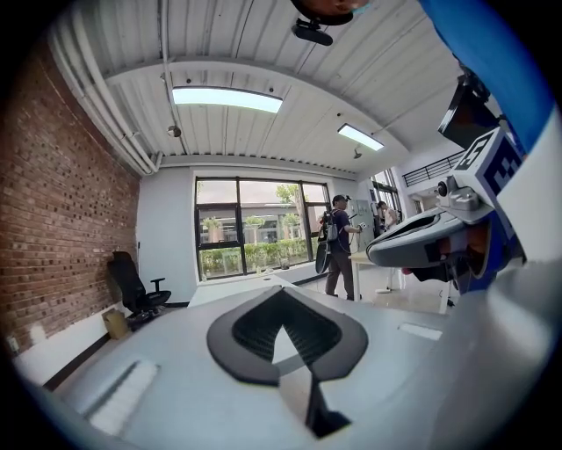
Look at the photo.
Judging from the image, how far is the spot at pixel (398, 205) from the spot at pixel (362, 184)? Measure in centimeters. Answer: ~407 centimeters
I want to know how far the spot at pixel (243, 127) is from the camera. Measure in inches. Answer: I'd say 76 inches.
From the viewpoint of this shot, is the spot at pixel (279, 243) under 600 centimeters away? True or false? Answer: true
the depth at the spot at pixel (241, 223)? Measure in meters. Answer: Its depth is about 2.87 meters.
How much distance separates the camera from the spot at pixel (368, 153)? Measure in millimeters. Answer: I'd estimate 2905 millimeters.
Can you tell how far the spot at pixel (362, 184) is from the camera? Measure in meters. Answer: The camera is 4.47 meters from the spot at pixel (362, 184).
